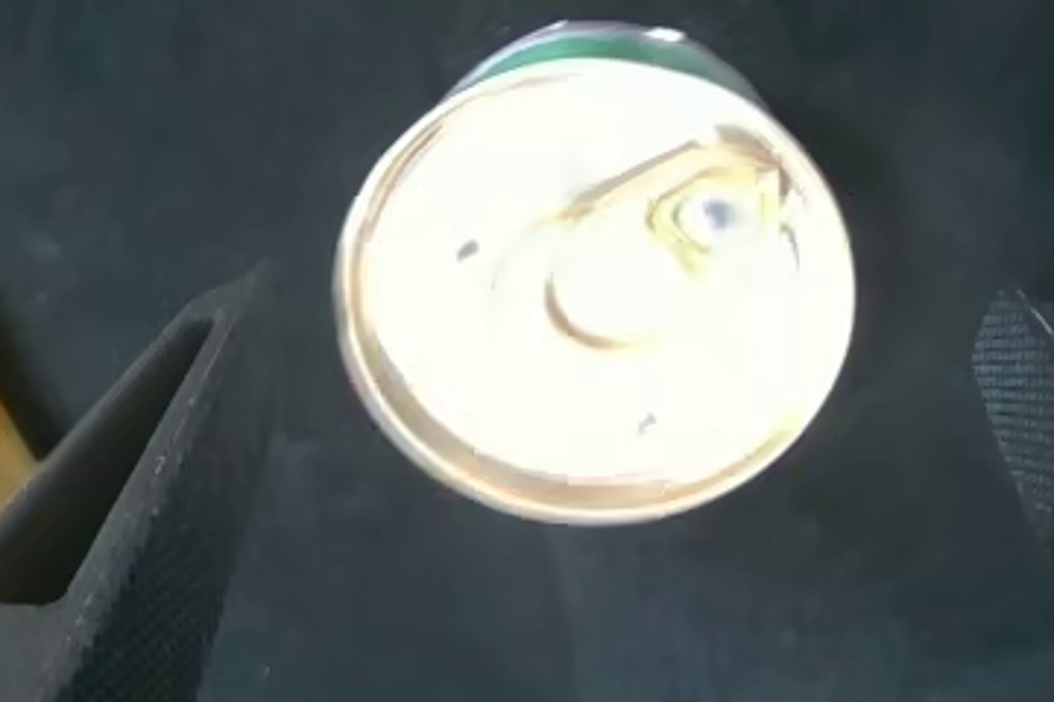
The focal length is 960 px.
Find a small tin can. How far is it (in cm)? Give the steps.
Position in the image: (598, 264)
Endpoints: (432, 111), (761, 469)
Size in pixels = sqrt((761 - 432)^2 + (469 - 111)^2) = 486 px
Real size ≈ 6.9 cm
Distance from the camera = focal length * real size / size in pixels = 960 * 6.9 / 486 = 13.6 cm
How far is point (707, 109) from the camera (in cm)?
12.1
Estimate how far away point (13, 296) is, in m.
0.17
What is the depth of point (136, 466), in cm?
9.6
